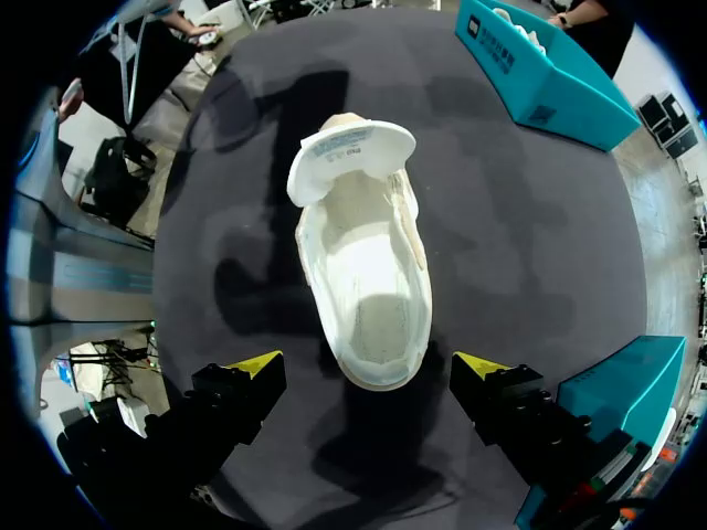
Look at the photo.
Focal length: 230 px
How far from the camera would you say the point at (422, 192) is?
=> Somewhere near 26.3 cm.
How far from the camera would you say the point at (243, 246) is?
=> Somewhere near 27.1 cm.
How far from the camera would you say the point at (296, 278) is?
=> Somewhere near 26.1 cm.
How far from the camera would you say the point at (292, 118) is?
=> Somewhere near 29.2 cm.
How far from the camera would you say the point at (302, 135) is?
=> Somewhere near 28.6 cm.
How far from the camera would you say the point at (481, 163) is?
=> Somewhere near 26.3 cm.
